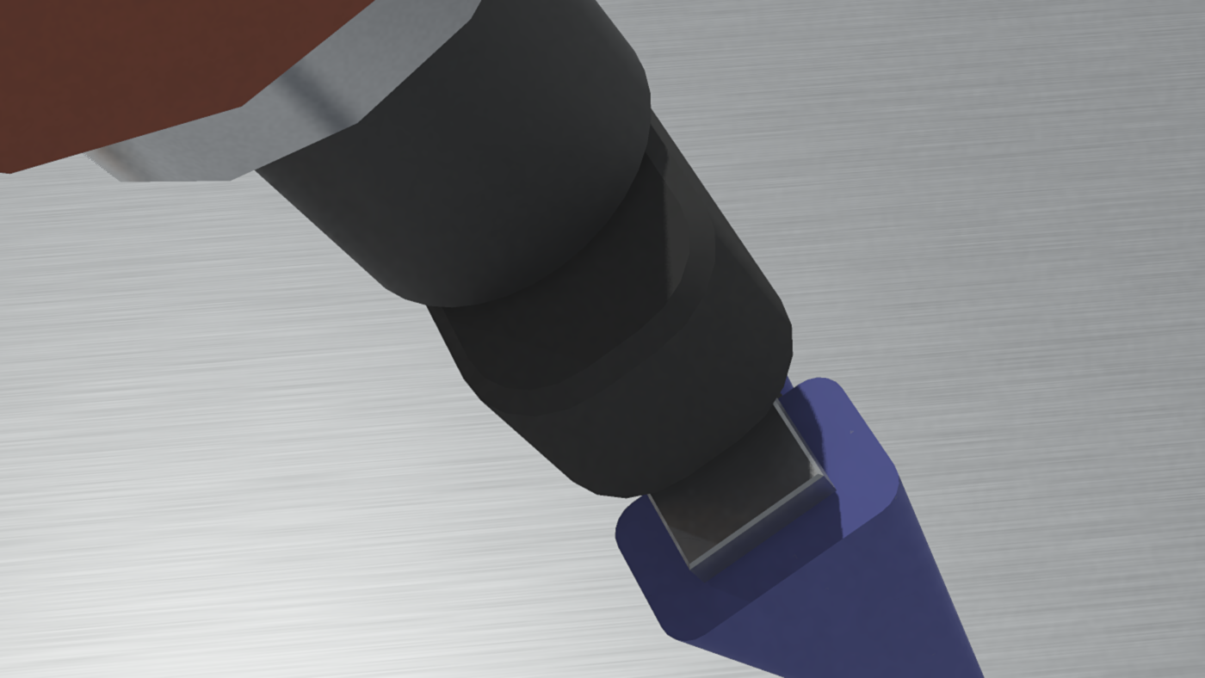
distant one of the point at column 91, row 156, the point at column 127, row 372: The point at column 127, row 372.
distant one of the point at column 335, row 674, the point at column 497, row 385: The point at column 335, row 674.
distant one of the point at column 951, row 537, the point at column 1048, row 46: The point at column 1048, row 46.
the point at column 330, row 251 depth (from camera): 973 millimeters.
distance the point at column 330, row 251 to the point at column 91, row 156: 745 millimeters.
